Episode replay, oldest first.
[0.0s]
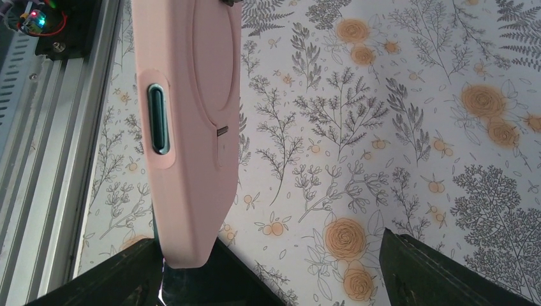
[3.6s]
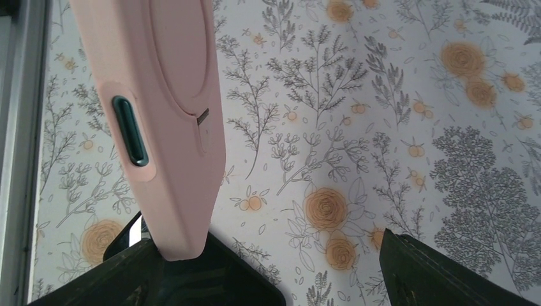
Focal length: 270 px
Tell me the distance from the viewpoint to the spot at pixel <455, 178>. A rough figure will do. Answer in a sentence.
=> Measured from the camera, the spot at pixel <455, 178> is 26 cm away.
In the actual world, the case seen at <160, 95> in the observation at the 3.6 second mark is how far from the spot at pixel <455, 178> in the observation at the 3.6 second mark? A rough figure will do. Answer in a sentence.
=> Measured in 3D, the distance from the case seen at <160, 95> in the observation at the 3.6 second mark to the spot at pixel <455, 178> in the observation at the 3.6 second mark is 28 cm.
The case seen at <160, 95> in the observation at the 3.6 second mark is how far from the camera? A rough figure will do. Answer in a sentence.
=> Along the camera's viewing axis, the case seen at <160, 95> in the observation at the 3.6 second mark is 7 cm out.
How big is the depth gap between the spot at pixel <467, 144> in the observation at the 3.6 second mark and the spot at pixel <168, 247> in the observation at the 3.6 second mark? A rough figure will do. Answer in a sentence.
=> The extra depth of the spot at pixel <467, 144> in the observation at the 3.6 second mark over the spot at pixel <168, 247> in the observation at the 3.6 second mark is 18 cm.
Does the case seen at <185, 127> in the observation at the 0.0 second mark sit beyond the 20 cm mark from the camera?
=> No.
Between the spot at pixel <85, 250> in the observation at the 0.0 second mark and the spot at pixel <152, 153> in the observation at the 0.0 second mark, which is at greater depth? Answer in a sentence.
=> When the spot at pixel <85, 250> in the observation at the 0.0 second mark and the spot at pixel <152, 153> in the observation at the 0.0 second mark are compared by camera distance, the farther is the spot at pixel <85, 250> in the observation at the 0.0 second mark.
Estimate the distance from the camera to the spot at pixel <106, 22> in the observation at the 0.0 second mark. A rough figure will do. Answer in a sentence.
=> From where the picture was taken, the spot at pixel <106, 22> in the observation at the 0.0 second mark is about 39 cm away.
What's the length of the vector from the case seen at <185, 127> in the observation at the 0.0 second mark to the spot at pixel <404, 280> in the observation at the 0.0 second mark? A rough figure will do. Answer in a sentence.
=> The spot at pixel <404, 280> in the observation at the 0.0 second mark lies at a distance from the case seen at <185, 127> in the observation at the 0.0 second mark of about 8 cm.
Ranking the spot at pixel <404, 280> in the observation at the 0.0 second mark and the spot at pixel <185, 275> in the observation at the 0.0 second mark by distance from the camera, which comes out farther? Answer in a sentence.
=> Comparing the spot at pixel <185, 275> in the observation at the 0.0 second mark and the spot at pixel <404, 280> in the observation at the 0.0 second mark, the more distant object is the spot at pixel <185, 275> in the observation at the 0.0 second mark.
